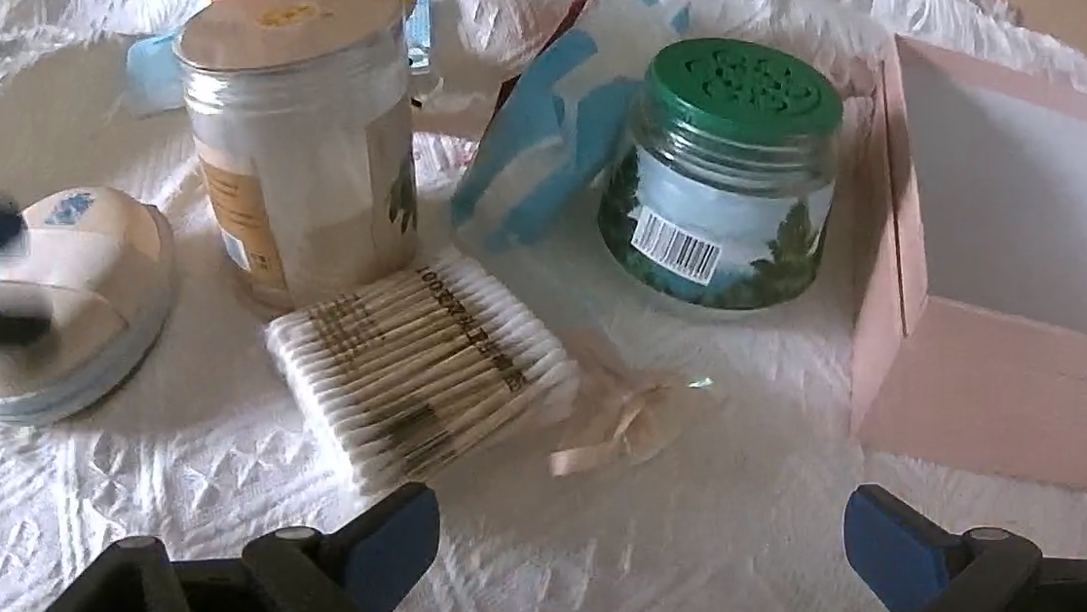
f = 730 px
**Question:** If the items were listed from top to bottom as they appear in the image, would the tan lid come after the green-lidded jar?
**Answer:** No

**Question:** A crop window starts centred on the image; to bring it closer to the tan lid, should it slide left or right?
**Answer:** Left

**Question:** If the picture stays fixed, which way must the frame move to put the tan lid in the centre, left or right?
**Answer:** Left

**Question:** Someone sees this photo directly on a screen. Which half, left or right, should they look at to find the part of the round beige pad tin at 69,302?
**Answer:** Left

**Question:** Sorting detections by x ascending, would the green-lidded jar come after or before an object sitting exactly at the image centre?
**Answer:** After

